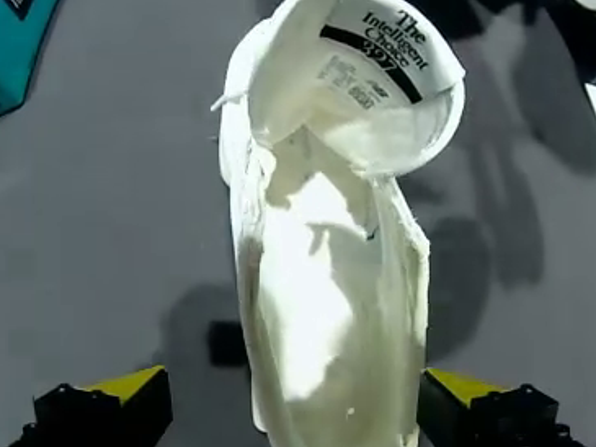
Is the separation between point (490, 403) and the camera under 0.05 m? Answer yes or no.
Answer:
no
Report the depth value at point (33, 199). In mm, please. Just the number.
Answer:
226
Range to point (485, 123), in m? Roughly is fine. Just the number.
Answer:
0.26
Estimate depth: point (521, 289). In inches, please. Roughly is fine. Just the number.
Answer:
9
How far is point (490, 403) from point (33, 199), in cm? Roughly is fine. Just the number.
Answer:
32
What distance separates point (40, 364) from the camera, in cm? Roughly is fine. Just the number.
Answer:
20
